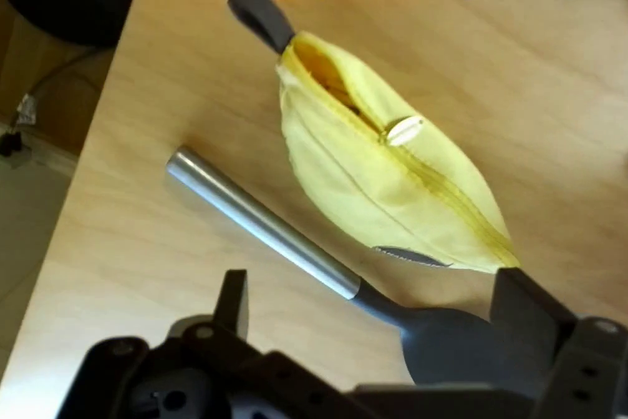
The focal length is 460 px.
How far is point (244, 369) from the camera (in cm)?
9.3
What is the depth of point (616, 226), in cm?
32.9
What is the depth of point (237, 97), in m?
0.294
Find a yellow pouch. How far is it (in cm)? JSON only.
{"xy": [391, 180], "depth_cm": 26.6}
